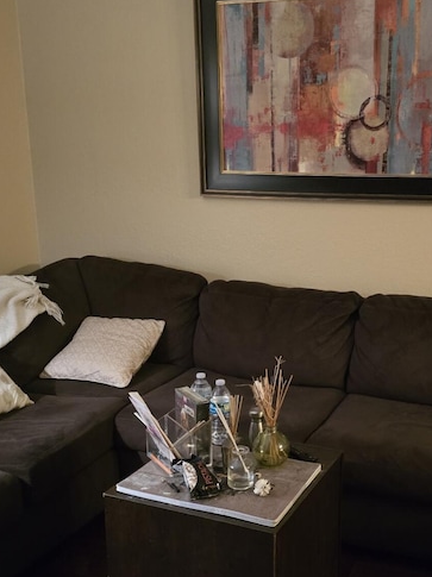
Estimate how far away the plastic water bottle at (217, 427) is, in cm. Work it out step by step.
Endpoints: (221, 378), (218, 471)
Physical size: about 24.5 cm
Size in pixels = sqrt((221 - 218)^2 + (471 - 378)^2) = 93 px
Focal length: about 660 px
Distance from the camera = focal length * physical size / size in pixels = 660 * 24.5 / 93 = 173.9 cm
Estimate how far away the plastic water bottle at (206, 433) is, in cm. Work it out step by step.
Endpoints: (199, 371), (209, 463)
Physical size: about 25.1 cm
Size in pixels = sqrt((209 - 199)^2 + (463 - 371)^2) = 93 px
Distance from the camera = focal length * physical size / size in pixels = 660 * 25.1 / 93 = 178.1 cm
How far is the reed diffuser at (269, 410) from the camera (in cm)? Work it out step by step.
Endpoints: (276, 357), (275, 466)
Physical size: about 29.7 cm
Size in pixels = sqrt((276 - 275)^2 + (466 - 357)^2) = 109 px
Distance from the camera = focal length * physical size / size in pixels = 660 * 29.7 / 109 = 179.8 cm
